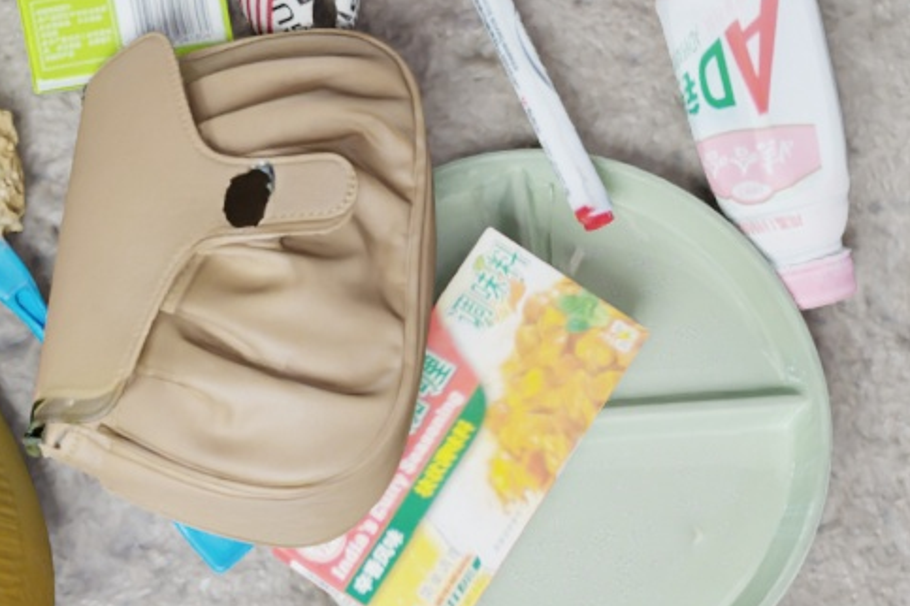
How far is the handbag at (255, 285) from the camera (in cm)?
65.6
